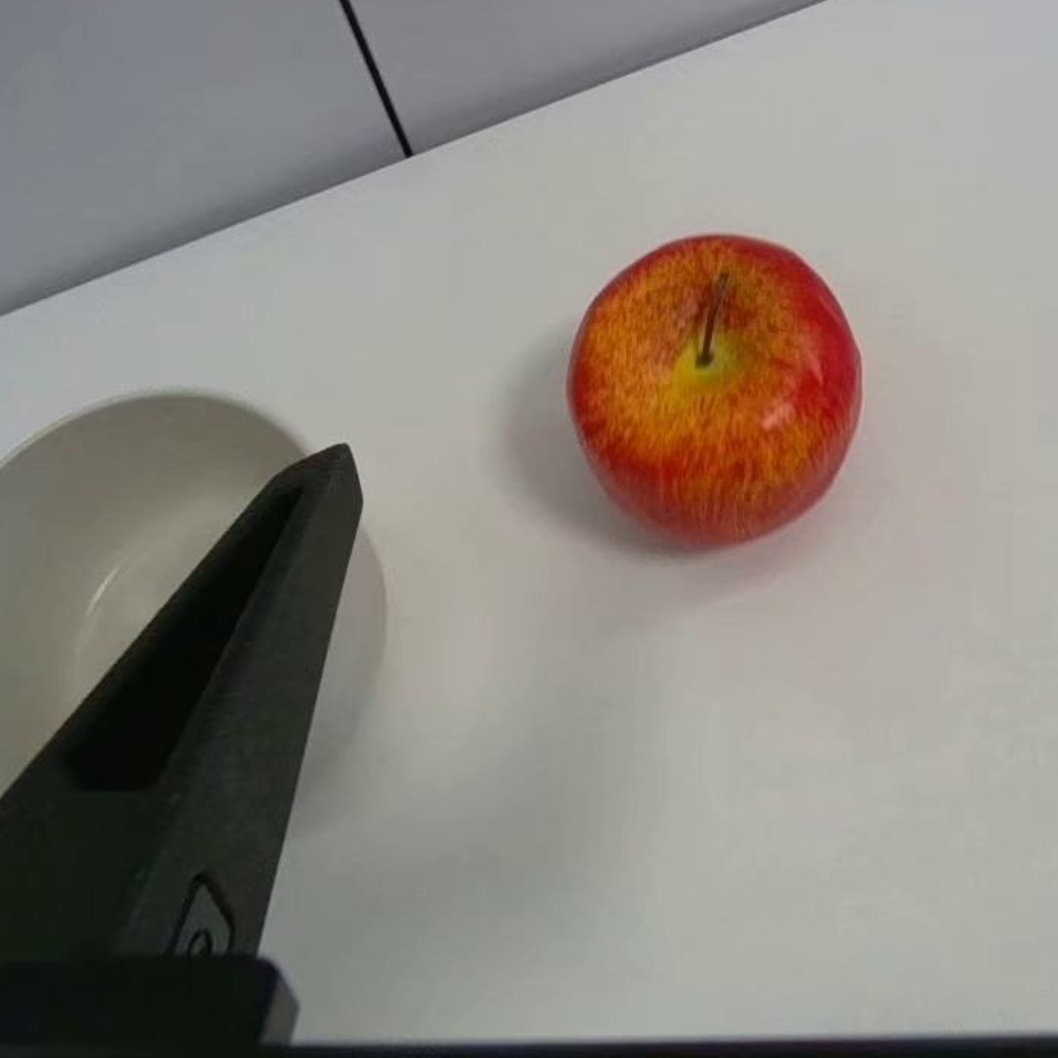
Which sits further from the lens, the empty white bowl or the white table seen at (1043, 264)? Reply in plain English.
Probably the white table.

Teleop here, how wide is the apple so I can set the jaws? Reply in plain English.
Somewhere near 3in.

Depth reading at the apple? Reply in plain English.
Maybe 10in.

